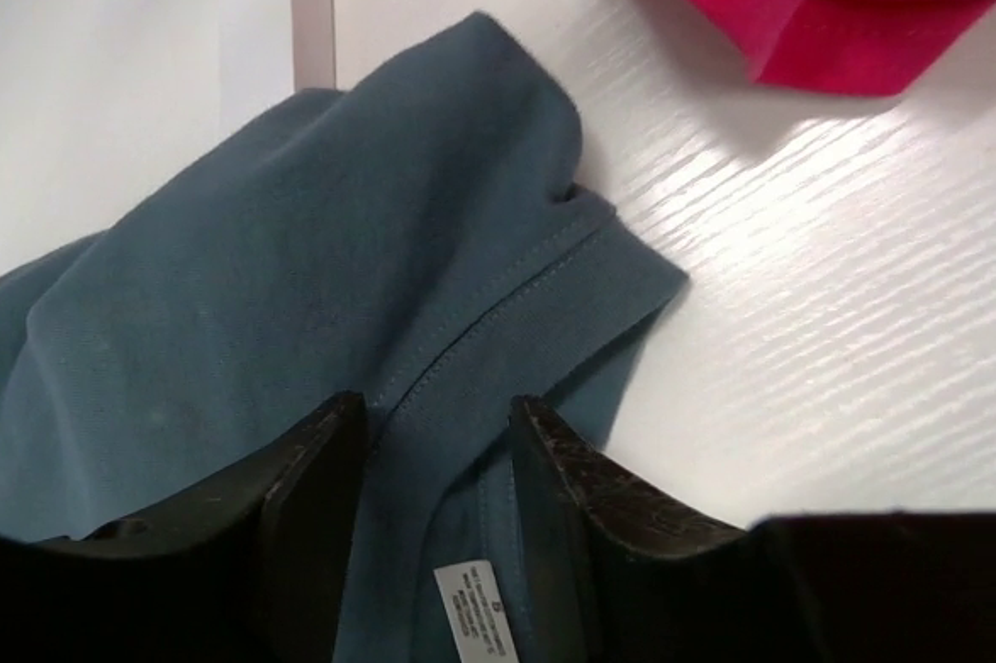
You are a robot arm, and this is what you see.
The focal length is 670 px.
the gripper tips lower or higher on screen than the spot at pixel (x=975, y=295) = lower
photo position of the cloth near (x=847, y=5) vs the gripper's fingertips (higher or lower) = higher
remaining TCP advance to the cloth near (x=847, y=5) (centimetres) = 5.0
